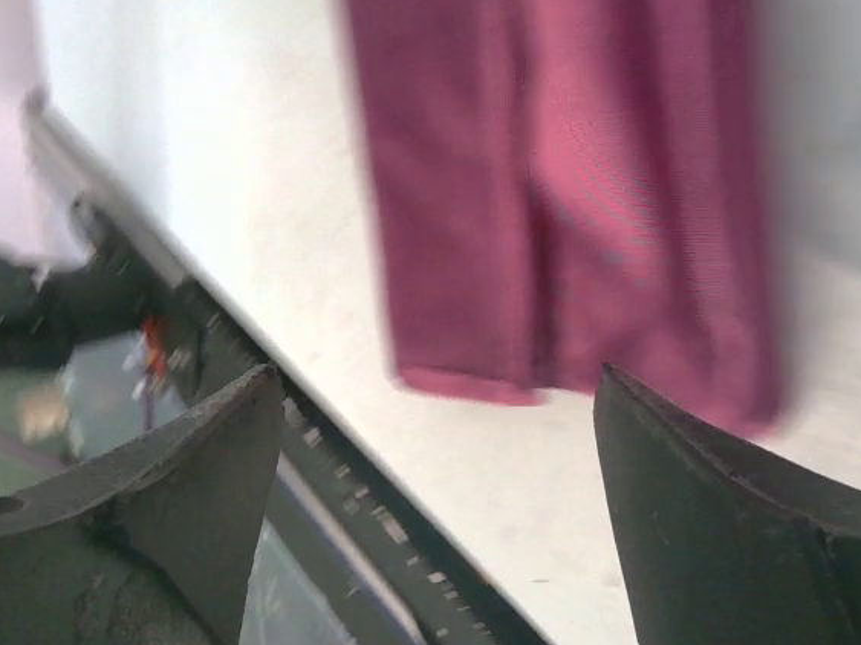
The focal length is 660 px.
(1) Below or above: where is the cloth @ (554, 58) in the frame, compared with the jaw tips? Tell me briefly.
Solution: In the frame, the cloth @ (554, 58) is above the jaw tips.
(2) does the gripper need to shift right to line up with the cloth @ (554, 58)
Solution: yes
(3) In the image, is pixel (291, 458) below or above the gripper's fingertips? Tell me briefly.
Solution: In the image, pixel (291, 458) is below the gripper's fingertips.
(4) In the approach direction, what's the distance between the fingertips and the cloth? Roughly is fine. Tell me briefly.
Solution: Roughly 10 centimeters ahead of the tips.
